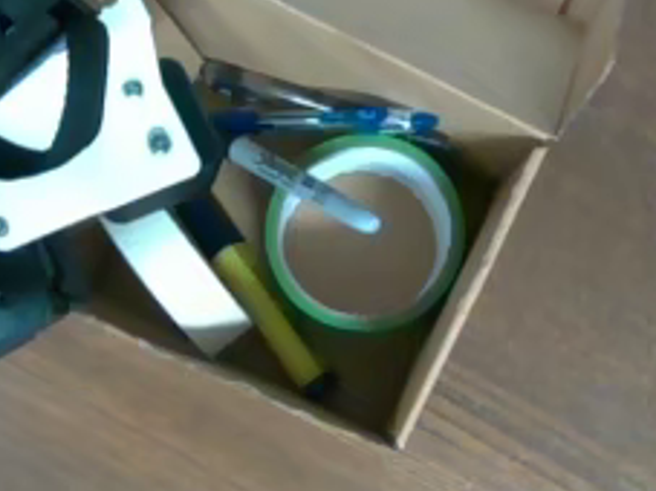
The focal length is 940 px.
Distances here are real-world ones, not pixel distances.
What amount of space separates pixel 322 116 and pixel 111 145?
15.4cm

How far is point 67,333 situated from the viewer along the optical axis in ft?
1.532

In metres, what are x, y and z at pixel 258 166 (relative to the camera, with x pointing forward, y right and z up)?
(0.418, -0.031, 0.035)

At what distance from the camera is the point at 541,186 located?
48.1cm

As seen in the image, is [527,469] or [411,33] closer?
[411,33]

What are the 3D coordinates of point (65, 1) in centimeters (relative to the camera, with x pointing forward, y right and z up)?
(20.1, -5.7, 5.3)

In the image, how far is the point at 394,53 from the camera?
0.393 m

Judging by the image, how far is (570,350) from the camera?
1.544ft

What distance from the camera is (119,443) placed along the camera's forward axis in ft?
1.507

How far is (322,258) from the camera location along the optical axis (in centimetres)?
42.8

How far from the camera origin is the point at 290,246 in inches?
16.89

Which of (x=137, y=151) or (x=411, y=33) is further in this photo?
(x=411, y=33)

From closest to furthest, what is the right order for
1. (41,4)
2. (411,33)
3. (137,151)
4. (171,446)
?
(41,4) < (137,151) < (411,33) < (171,446)

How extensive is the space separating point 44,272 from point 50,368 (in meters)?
0.185

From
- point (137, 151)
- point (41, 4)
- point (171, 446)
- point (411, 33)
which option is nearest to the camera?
point (41, 4)

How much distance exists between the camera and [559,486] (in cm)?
46.2

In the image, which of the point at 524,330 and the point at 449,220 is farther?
the point at 524,330

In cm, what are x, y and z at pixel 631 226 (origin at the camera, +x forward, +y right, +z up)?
(48.0, 15.1, 0.9)

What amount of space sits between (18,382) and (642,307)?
314 mm

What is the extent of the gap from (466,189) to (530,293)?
0.067m

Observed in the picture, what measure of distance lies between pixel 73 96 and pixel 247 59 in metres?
0.205

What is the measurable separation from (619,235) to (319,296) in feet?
0.527

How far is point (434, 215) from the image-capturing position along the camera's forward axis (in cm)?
42.2
